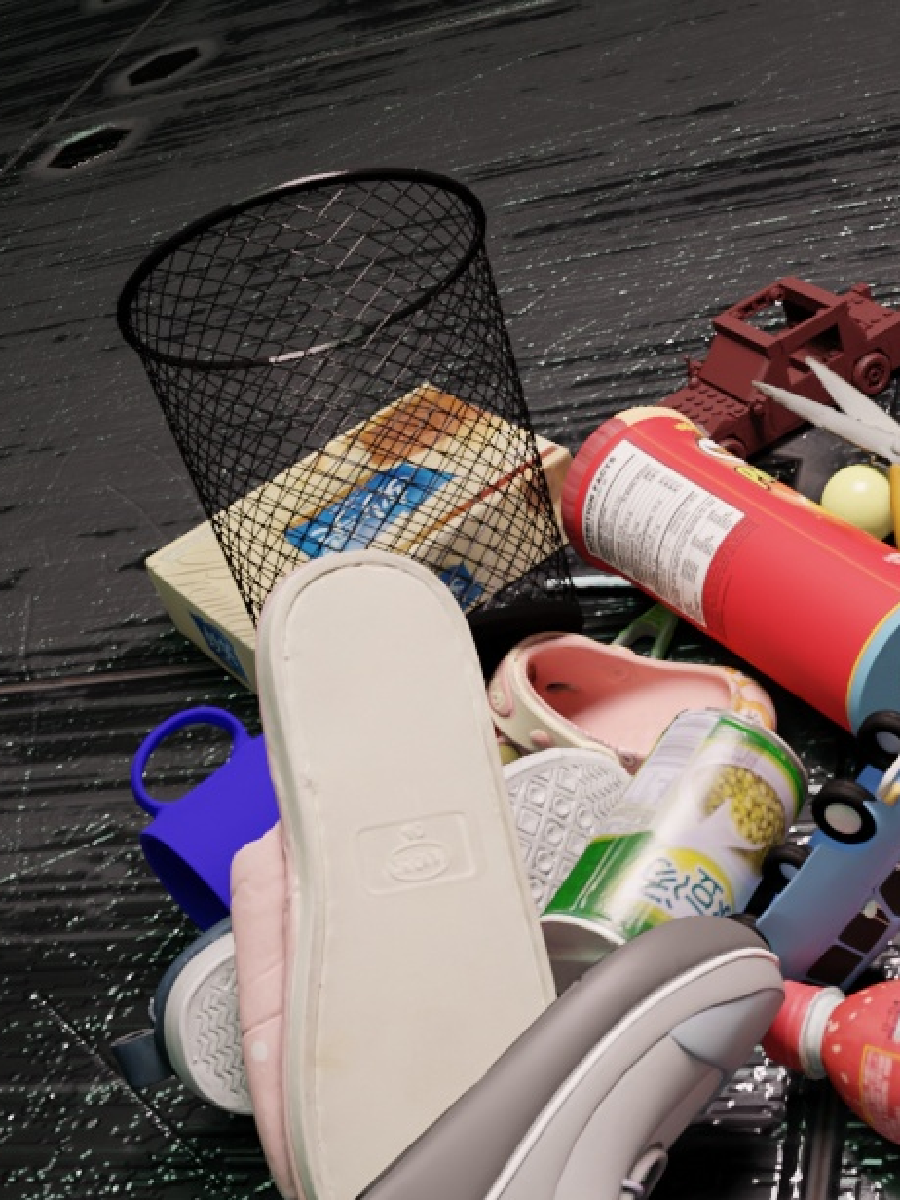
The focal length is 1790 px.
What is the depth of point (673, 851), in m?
0.679
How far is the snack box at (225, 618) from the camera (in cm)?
99.9
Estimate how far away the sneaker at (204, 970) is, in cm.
73.3
